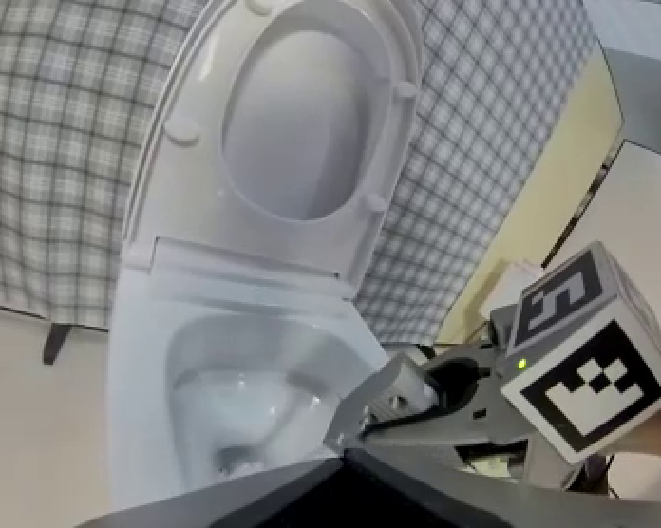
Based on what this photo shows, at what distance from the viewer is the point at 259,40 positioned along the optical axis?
1.084 feet

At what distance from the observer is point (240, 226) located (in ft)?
1.247

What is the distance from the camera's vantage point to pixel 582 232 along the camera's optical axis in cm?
147.4

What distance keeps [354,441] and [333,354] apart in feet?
0.726

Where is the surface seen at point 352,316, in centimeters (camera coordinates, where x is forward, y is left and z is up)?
(47.9, -3.7, -8.8)

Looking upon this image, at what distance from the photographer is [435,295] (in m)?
1.172

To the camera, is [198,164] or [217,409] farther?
[217,409]

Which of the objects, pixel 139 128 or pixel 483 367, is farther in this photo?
pixel 139 128

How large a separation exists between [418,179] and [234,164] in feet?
1.957

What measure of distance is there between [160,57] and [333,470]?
2.189ft

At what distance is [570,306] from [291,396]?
0.419m

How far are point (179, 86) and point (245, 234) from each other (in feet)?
0.661

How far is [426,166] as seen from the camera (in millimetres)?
817

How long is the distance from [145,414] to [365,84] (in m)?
0.514

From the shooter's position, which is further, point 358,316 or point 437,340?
point 437,340

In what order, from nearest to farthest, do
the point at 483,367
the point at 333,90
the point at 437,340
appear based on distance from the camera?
the point at 483,367
the point at 333,90
the point at 437,340

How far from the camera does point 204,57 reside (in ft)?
0.941

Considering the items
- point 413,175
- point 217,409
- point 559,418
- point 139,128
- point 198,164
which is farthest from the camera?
point 413,175

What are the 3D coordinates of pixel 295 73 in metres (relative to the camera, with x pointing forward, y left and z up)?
(0.389, 0.050, 0.282)

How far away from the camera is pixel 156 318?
276mm

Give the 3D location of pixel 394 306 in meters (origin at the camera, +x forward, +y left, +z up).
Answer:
(1.087, -0.247, -0.163)

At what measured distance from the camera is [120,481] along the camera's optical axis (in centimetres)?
12.5

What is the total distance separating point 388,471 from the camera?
0.075m
